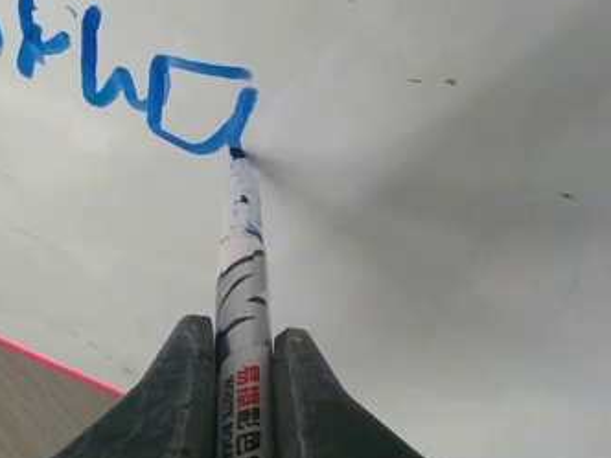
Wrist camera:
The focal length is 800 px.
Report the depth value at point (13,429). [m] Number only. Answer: 0.409
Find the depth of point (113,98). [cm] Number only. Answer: 19.8
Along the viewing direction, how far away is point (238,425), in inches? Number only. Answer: 4.3
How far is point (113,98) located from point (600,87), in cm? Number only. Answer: 11.4
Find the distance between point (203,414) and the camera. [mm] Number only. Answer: 101
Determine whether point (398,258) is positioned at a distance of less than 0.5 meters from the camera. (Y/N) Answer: Y.
